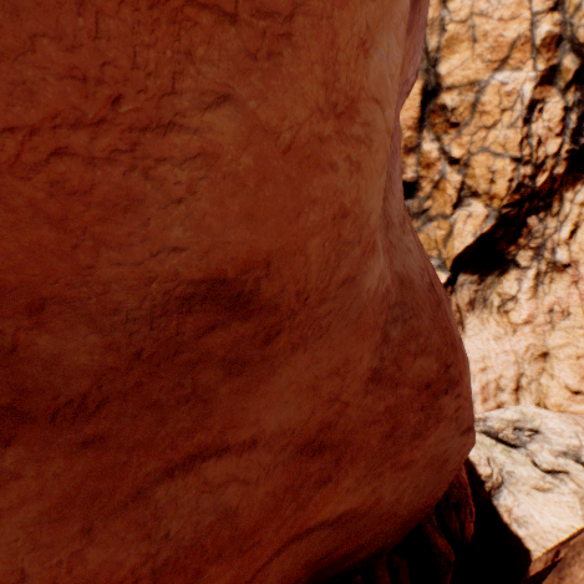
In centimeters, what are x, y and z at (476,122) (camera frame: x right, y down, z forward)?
(820, -753, 1786)

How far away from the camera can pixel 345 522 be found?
343 cm

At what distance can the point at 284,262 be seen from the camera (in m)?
1.82

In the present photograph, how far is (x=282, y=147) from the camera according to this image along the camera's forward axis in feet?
5.00

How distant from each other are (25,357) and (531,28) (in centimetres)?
2178

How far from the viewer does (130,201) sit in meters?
1.30

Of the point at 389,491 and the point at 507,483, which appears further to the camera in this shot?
the point at 507,483

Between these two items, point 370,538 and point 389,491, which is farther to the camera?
point 370,538

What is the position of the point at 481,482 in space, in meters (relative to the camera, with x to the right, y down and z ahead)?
(7.40, 7.45, 15.53)

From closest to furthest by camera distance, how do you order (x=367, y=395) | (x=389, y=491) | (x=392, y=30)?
1. (x=392, y=30)
2. (x=367, y=395)
3. (x=389, y=491)

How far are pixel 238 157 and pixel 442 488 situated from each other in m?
4.61

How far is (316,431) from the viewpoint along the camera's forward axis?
2.66 metres

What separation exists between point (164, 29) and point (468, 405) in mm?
4635

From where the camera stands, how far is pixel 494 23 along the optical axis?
1679 cm

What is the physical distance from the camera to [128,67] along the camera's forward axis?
1120 millimetres

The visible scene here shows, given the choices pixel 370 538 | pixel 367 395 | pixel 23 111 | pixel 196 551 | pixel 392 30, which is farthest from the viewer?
pixel 370 538

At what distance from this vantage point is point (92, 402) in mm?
1478

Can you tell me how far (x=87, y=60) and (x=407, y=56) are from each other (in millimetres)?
3281

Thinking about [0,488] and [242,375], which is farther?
[242,375]

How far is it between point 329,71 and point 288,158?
1.19 feet

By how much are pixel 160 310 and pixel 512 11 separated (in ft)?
69.7

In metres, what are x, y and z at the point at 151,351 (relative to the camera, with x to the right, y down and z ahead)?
(-0.58, 0.24, 1.62)

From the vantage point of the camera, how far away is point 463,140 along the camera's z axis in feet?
60.0
